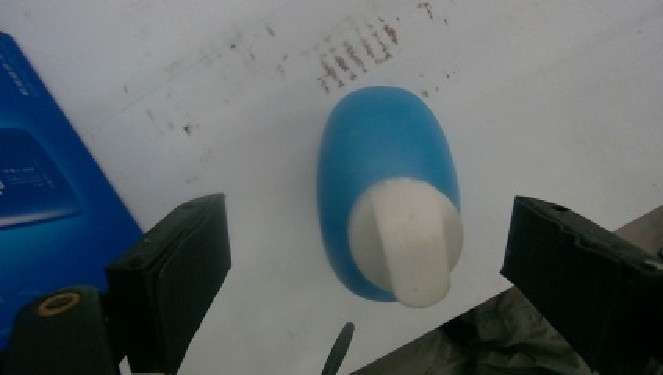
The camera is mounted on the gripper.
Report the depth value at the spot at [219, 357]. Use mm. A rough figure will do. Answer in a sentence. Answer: The distance from the camera to the spot at [219, 357] is 301 mm.
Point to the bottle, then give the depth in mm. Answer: [388, 196], 94 mm
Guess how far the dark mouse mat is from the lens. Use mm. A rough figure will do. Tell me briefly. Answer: I can't see the dark mouse mat here.
